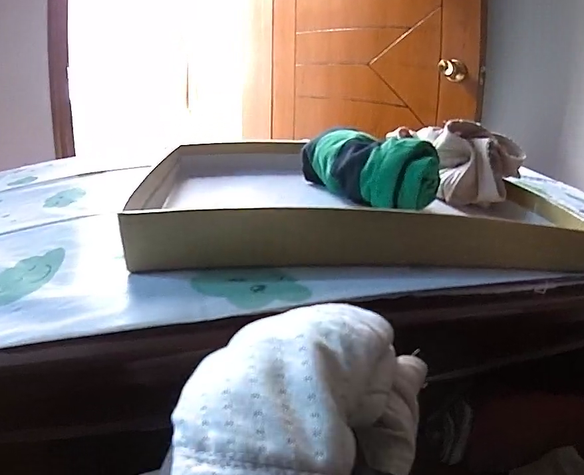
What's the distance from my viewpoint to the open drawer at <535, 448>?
23.9 centimeters

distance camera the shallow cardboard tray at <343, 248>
18.3 centimeters

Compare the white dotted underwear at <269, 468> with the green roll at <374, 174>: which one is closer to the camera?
the white dotted underwear

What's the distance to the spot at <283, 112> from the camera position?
136.9 centimeters

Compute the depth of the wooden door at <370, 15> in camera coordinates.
102.9 centimeters

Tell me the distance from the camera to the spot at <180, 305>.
14.4 centimeters

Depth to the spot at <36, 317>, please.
13.4 centimeters

